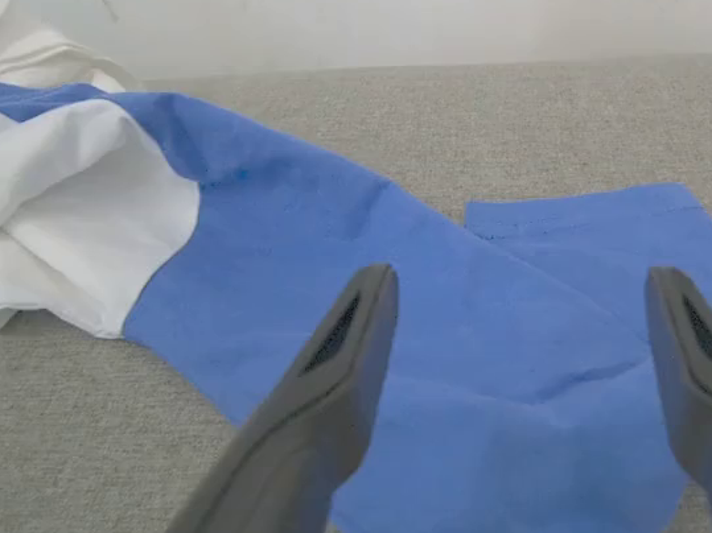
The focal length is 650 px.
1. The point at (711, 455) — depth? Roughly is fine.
3 inches
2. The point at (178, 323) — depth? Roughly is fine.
10 inches
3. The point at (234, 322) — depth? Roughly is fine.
10 inches
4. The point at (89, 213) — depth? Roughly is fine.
11 inches
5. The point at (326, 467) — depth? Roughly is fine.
3 inches
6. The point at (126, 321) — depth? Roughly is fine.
10 inches
